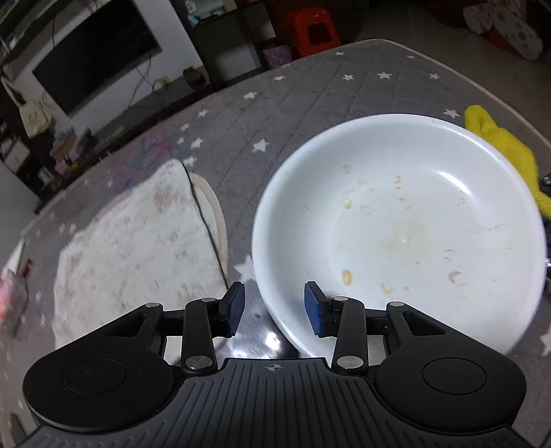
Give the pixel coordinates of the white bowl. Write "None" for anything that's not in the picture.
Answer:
(406, 221)
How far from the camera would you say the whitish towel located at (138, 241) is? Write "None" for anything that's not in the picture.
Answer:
29.3 centimetres.
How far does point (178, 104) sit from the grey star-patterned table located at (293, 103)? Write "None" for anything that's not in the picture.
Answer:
147.0 centimetres.
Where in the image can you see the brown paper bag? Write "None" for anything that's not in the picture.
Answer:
None
